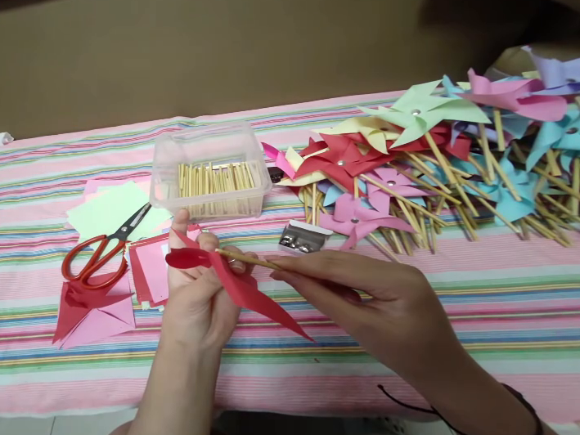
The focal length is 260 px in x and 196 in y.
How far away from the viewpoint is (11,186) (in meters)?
0.40

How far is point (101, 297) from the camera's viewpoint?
12.35 inches

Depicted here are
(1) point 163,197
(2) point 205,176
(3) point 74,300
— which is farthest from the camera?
(2) point 205,176

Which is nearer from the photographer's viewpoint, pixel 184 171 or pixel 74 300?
pixel 74 300

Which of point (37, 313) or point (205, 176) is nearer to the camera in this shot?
point (37, 313)

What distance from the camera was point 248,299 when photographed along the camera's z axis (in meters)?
0.15

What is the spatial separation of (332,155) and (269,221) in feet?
0.52

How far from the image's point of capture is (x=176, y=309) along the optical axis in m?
0.19

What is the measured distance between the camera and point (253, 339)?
0.33 meters

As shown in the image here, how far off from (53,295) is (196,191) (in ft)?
0.98

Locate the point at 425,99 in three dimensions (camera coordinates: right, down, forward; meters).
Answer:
(0.155, -0.190, 0.373)

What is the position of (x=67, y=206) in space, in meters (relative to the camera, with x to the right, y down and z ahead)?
(-0.392, -0.018, 0.377)

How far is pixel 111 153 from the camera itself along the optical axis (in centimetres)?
48.9

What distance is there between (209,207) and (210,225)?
40mm

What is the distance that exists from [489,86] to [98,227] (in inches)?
21.93

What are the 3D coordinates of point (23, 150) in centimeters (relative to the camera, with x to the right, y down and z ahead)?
(-65.6, -21.8, 46.5)

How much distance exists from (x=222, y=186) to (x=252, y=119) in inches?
11.12

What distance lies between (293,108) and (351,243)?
1.477 ft

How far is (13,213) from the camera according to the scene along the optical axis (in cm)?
35.9

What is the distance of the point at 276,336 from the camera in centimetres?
33.4

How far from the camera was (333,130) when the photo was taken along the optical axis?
0.41 metres

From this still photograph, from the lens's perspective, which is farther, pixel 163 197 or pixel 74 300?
pixel 163 197

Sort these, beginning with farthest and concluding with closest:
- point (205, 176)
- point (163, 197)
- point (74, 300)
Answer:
point (205, 176)
point (163, 197)
point (74, 300)
